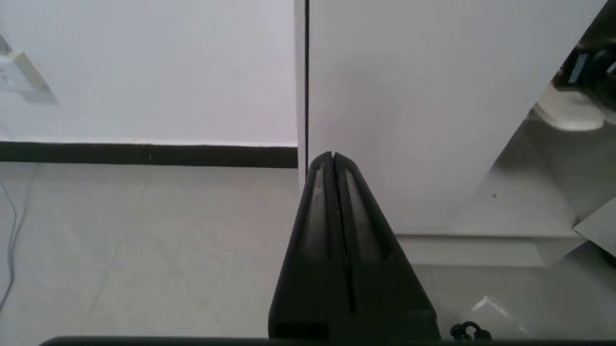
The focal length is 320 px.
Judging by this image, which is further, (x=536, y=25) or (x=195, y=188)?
(x=195, y=188)

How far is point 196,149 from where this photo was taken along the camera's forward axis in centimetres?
69.4

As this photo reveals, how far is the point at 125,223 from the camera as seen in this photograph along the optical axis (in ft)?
2.13

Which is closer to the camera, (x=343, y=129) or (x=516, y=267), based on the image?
(x=343, y=129)

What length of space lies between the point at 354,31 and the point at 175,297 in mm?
535

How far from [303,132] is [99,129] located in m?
0.55

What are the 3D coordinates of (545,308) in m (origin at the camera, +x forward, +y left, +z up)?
(0.557, -0.427, -0.233)

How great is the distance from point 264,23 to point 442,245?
0.51 m

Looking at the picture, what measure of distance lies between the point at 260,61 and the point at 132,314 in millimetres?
499

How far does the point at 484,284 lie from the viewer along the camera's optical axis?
583 millimetres

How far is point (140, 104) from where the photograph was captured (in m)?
0.62

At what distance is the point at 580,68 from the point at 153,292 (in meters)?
0.71

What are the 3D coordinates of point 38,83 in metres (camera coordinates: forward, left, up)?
(0.578, 0.500, 0.177)

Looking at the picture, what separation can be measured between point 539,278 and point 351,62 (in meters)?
0.59

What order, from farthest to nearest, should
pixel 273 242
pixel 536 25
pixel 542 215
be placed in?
pixel 273 242
pixel 542 215
pixel 536 25

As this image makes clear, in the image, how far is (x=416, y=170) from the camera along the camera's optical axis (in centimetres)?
38.2

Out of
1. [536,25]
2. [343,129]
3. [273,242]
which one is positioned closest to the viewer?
[536,25]

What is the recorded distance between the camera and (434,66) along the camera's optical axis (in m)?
0.28

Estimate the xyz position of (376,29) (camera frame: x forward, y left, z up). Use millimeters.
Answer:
(253, -57, 121)

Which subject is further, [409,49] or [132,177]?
[132,177]

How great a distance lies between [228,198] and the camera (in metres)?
0.68

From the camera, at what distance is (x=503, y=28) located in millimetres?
252

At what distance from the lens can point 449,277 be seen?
1.942ft
